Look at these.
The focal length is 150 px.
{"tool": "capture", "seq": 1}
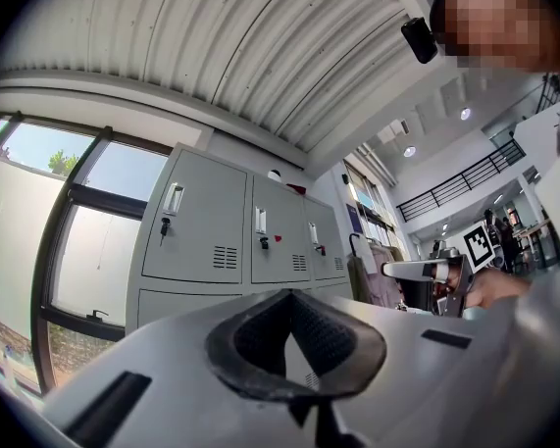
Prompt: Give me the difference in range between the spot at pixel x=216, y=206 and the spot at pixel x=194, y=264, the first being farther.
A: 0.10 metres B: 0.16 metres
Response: A

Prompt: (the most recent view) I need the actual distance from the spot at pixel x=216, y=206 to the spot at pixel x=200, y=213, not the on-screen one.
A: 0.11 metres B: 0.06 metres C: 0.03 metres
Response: B

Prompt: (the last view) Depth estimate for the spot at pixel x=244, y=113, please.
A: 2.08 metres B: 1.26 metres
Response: B

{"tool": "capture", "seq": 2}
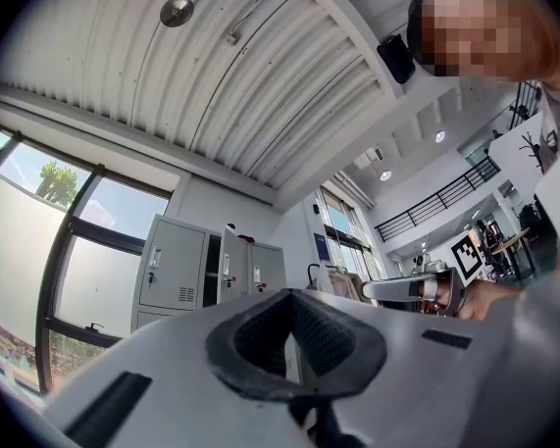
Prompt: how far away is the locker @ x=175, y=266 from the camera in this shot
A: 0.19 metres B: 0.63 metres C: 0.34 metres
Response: B

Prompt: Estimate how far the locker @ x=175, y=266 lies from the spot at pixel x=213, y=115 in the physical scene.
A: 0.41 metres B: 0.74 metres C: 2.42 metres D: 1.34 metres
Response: D

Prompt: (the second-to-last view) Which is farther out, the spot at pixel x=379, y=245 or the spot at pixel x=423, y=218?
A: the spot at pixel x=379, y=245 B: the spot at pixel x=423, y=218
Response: B

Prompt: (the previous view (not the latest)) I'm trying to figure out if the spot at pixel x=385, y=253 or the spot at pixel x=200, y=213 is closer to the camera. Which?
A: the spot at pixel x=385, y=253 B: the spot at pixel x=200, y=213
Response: B

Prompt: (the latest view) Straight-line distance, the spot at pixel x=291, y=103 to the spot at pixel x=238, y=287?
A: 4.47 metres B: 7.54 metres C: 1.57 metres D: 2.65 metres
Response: C

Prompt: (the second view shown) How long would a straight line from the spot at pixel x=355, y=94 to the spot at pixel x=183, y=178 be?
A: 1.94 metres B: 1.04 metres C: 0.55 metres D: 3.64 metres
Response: A

